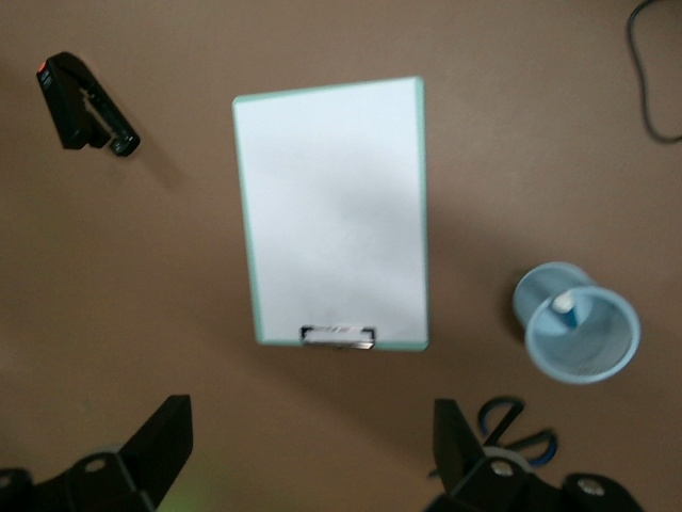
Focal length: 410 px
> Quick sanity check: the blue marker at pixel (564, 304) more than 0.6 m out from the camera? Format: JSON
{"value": false}
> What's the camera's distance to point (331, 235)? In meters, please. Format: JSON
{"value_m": 0.496}
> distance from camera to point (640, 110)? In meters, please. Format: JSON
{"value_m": 0.400}
